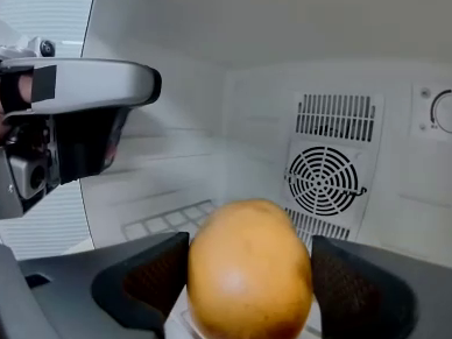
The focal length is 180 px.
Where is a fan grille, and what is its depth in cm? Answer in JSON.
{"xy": [322, 177], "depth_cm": 18.3}
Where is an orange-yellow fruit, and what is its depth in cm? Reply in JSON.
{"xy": [248, 262], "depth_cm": 6.5}
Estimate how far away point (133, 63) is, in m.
0.09
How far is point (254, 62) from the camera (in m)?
0.22
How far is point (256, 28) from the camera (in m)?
0.14
